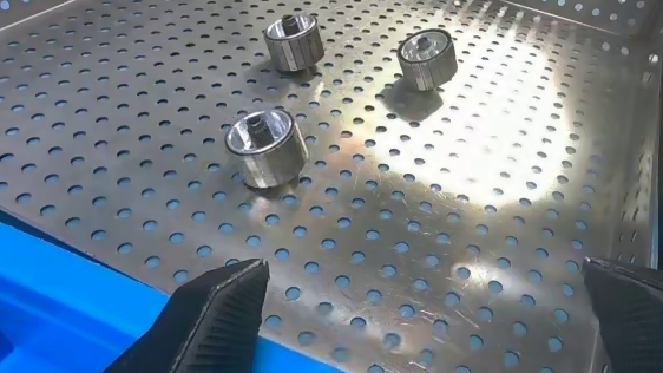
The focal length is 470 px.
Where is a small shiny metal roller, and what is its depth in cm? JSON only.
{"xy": [266, 141], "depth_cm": 24.3}
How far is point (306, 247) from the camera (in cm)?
21.3
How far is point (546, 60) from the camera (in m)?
0.353
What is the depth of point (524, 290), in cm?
20.7
